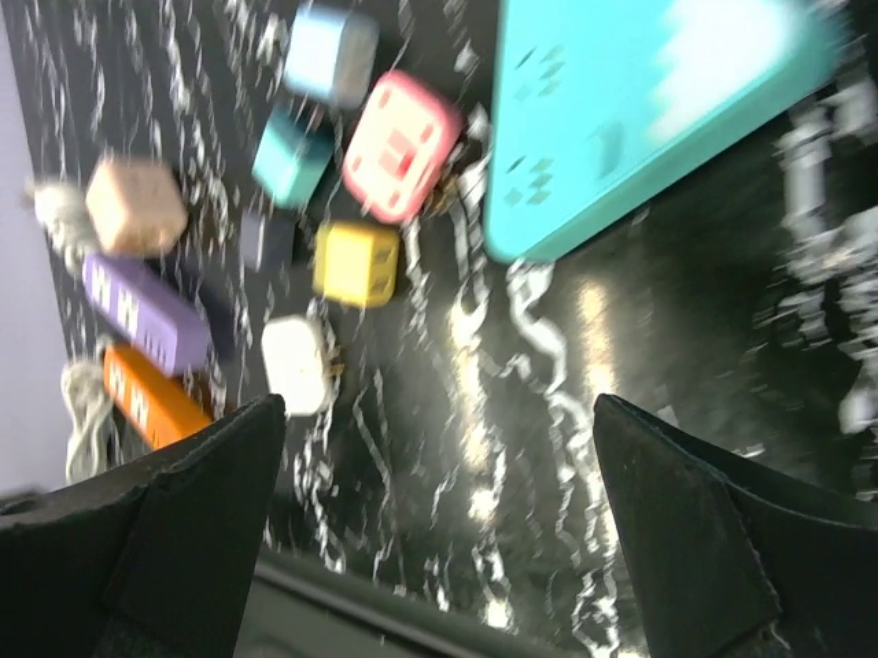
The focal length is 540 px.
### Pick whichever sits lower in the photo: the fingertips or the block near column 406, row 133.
In the photo, the fingertips appear lower than the block near column 406, row 133.

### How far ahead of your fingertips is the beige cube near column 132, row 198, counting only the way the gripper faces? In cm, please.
I'd say 28.2 cm.

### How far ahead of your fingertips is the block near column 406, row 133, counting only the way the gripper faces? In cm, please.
I'd say 18.0 cm.

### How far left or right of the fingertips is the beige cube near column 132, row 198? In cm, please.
About 25.0 cm to the left.

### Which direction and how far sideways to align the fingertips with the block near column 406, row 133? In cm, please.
Should be 1.7 cm to the left.

